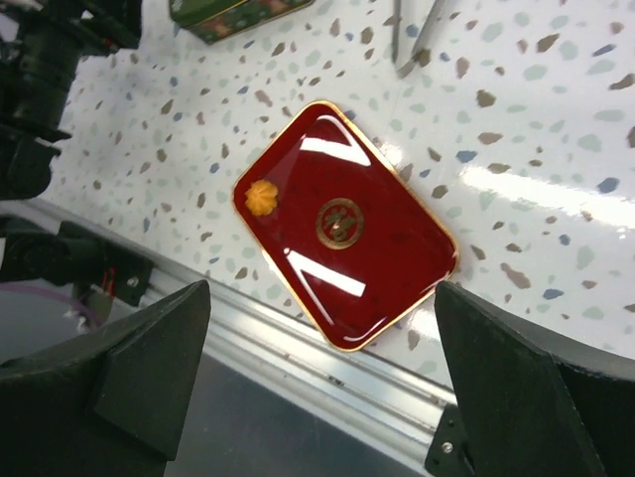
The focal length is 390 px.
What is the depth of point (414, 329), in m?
0.39
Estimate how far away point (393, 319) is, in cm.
39.5
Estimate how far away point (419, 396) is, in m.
0.39
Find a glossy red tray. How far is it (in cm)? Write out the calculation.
Pixel: (353, 243)
Edge pixels: (268, 146), (408, 310)
Size in the image = sqrt((408 - 268)^2 + (310 - 146)^2) = 216 px
Physical size ≈ 23.9 cm
Depth = focal length * physical size / size in the image = 390 * 23.9 / 216 = 43.2 cm
